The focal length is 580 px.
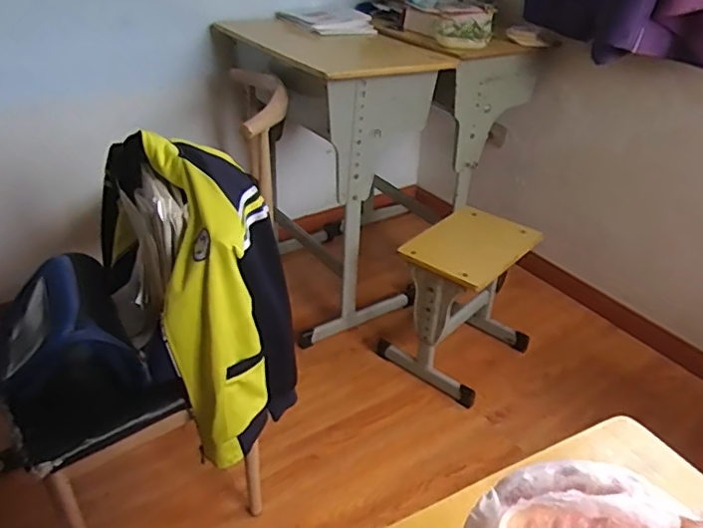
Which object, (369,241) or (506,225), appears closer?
(506,225)

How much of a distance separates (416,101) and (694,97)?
67.7cm

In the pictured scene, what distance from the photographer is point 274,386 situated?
102.7cm

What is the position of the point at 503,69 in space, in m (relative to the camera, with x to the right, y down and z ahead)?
(0.404, -0.518, 1.539)

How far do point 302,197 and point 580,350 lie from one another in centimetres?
106.8

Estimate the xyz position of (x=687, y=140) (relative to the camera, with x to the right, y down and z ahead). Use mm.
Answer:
(858, -314, 1476)

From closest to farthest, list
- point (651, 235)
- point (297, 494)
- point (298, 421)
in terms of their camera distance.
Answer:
point (297, 494), point (298, 421), point (651, 235)

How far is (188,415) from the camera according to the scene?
967mm

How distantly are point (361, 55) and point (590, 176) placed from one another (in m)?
0.743

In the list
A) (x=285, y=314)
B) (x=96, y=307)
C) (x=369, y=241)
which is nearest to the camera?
(x=285, y=314)

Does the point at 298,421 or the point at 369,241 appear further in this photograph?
the point at 369,241

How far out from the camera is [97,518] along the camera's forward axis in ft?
4.019

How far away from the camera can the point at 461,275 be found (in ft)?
4.297

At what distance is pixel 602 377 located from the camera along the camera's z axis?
1613 millimetres

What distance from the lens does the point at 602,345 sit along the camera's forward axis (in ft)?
5.961

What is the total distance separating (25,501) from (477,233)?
1.173 m

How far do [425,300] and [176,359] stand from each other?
26.92 inches

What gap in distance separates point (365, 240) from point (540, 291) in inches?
25.39

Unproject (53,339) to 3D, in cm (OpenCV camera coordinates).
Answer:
(-43.6, 11.0, 84.4)

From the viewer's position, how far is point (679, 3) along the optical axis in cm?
127.3

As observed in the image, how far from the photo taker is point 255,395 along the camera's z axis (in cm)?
97.5

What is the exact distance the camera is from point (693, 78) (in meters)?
1.392

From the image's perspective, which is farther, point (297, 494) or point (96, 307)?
point (297, 494)
